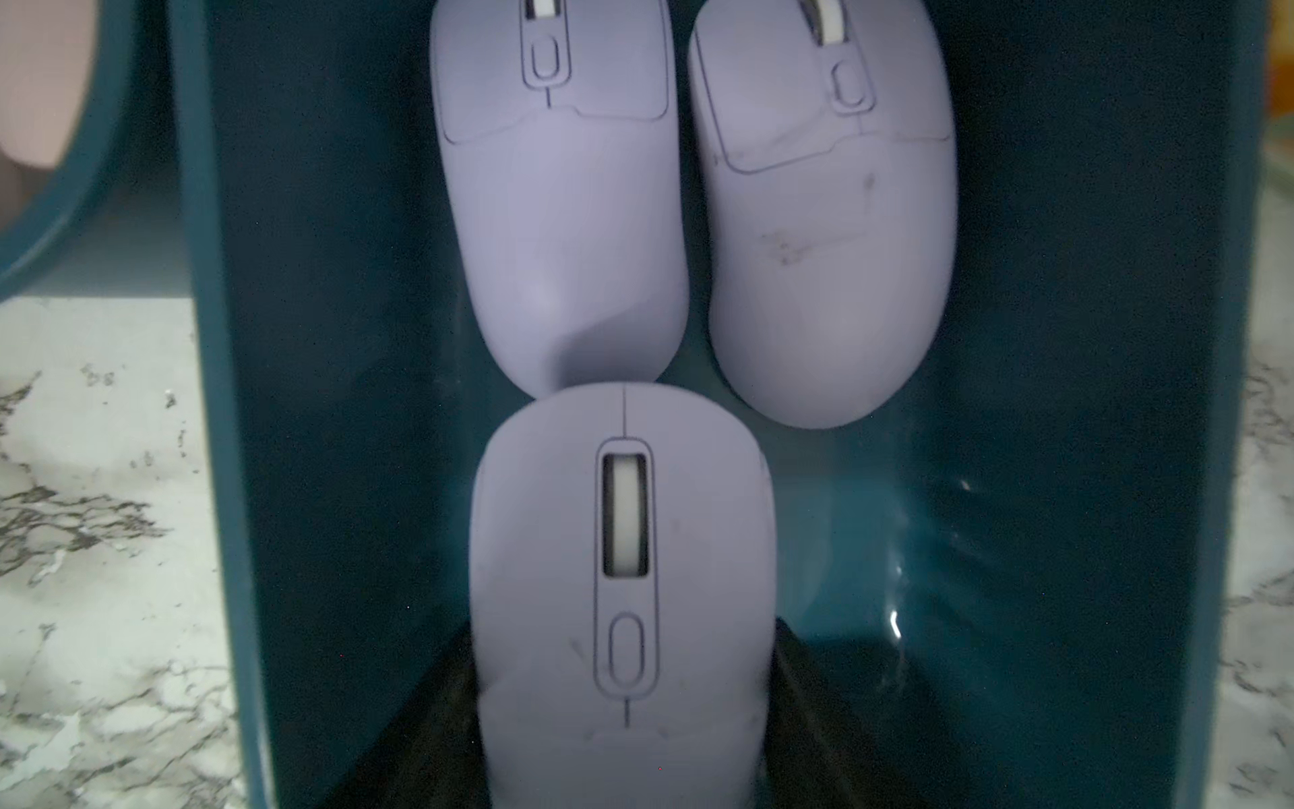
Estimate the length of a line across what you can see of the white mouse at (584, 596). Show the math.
Real size ~ 5.0 cm
Opposite edges: (470, 596), (775, 596)
Apparent size = 775 - 470 = 305 px
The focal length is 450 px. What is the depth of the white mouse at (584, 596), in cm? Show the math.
Depth = focal length * real size / apparent size = 450 * 5.0 / 305 = 7.4 cm
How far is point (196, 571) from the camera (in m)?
0.140
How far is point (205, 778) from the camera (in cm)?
14.4
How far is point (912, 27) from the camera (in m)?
0.101
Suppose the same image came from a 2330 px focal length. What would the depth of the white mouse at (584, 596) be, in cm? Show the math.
Depth = focal length * real size / apparent size = 2330 * 5.0 / 305 = 38.2 cm
